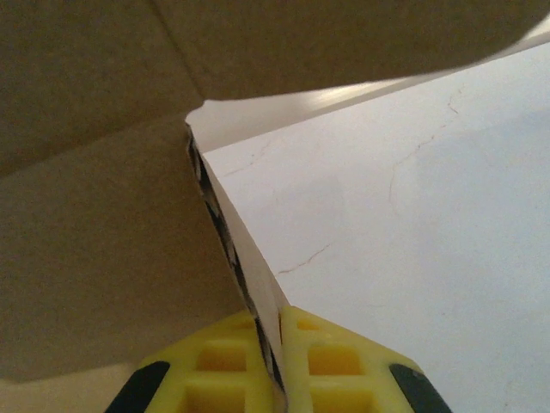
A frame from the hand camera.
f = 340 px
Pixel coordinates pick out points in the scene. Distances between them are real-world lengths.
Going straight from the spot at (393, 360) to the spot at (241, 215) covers 292 millimeters.
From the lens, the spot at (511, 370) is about 185 millimeters away.
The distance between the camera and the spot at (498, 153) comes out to 298 millimeters.
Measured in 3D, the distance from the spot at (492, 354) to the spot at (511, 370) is 11 millimeters.
